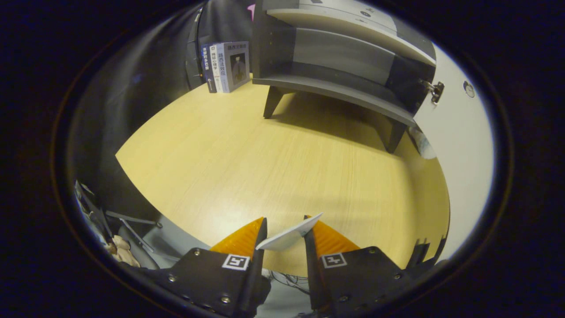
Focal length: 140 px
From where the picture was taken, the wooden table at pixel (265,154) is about 0.265 m away.
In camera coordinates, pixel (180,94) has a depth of 0.611 m.
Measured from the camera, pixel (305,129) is 0.314 m away.
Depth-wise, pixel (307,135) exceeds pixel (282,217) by 0.109 m.
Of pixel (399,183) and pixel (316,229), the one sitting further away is pixel (399,183).
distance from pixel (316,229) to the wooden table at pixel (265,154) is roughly 0.186 m
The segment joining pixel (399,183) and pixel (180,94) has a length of 1.108 m.
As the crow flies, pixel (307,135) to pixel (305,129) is 0.025 m.
